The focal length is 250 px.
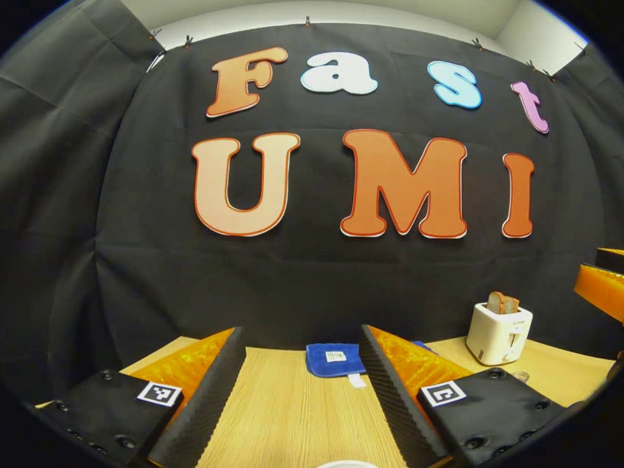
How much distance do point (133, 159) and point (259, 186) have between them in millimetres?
434

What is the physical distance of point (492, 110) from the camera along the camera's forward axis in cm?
57.7

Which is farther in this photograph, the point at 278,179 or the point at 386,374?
the point at 278,179

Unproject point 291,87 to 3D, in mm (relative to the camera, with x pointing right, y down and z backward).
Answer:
(-59, -511, -627)

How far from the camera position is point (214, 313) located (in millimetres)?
634

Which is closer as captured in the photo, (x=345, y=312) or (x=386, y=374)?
(x=386, y=374)

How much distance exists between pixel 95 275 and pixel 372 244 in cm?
82.5

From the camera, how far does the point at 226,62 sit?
0.634 meters

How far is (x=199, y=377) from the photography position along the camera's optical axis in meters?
0.083

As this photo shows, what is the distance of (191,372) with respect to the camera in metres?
0.085

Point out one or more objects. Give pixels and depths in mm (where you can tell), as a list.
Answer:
- white toaster (497, 332): 426 mm
- folded blue cloth (334, 360): 561 mm
- wooden table (285, 423)

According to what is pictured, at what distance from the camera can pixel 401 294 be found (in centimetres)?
62.8

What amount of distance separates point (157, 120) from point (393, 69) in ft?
2.644

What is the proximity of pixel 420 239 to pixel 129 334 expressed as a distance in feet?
3.083

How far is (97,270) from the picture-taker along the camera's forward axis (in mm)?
527

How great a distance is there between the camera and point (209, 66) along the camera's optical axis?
2.081 feet

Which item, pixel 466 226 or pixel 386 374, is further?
pixel 466 226

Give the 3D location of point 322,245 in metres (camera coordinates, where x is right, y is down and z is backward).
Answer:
(0.028, 0.033, -0.628)
